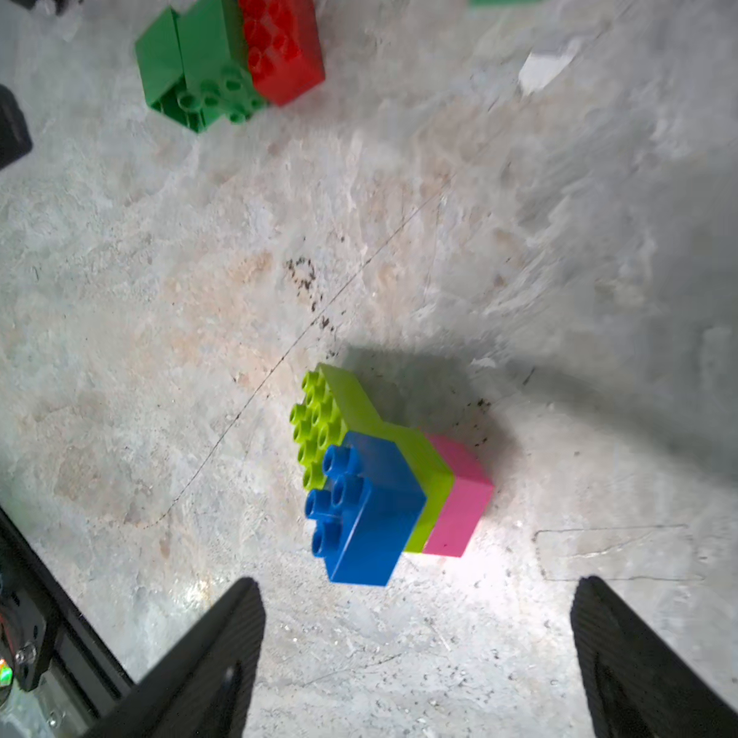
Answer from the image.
How wide is the blue brick at [366, 511], so I know how far to open the claw?
About 35 millimeters.
